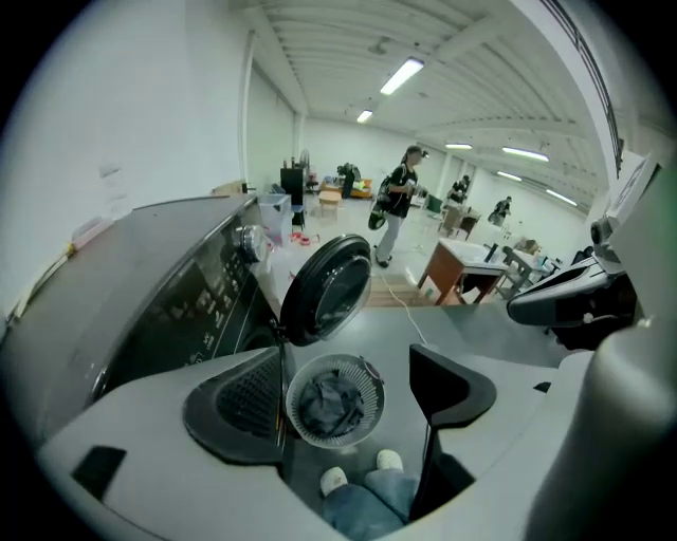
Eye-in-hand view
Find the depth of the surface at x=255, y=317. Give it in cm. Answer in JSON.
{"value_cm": 28.3}
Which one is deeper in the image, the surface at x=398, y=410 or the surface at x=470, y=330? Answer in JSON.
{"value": "surface at x=470, y=330"}
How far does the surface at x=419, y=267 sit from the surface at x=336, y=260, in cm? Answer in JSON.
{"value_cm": 204.5}
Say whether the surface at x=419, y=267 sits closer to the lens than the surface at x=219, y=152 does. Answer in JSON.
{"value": false}
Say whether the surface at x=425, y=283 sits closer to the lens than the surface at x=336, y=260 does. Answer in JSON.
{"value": false}
